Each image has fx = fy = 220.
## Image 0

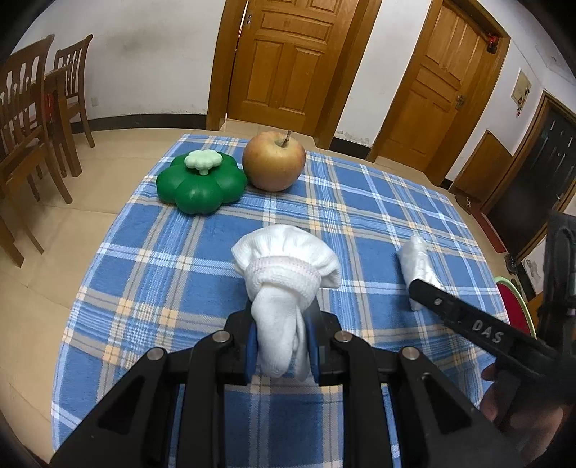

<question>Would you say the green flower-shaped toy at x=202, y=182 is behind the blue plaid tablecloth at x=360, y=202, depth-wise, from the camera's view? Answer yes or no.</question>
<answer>No</answer>
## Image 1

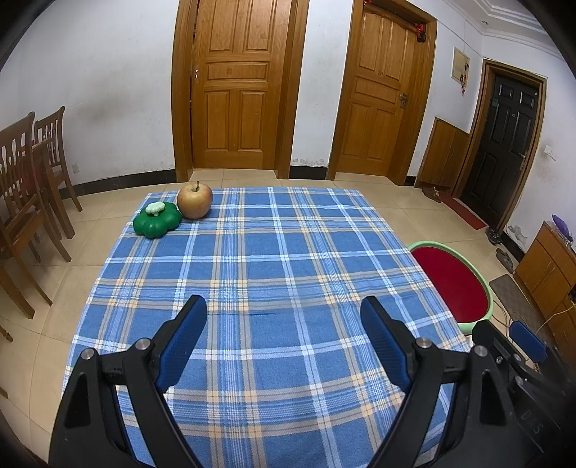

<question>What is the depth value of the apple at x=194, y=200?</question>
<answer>0.367 m</answer>
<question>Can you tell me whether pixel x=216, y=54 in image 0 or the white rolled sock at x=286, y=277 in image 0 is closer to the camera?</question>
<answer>The white rolled sock at x=286, y=277 in image 0</answer>
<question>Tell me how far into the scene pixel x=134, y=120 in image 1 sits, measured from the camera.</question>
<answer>1.269 m</answer>
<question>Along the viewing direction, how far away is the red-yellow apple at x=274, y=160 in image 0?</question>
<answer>0.211 m</answer>
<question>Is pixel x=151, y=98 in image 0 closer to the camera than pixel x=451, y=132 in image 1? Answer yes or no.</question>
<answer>Yes</answer>
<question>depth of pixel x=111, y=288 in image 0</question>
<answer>0.130 m</answer>
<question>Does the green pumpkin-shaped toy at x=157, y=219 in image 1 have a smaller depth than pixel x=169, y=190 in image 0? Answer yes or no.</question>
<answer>No</answer>
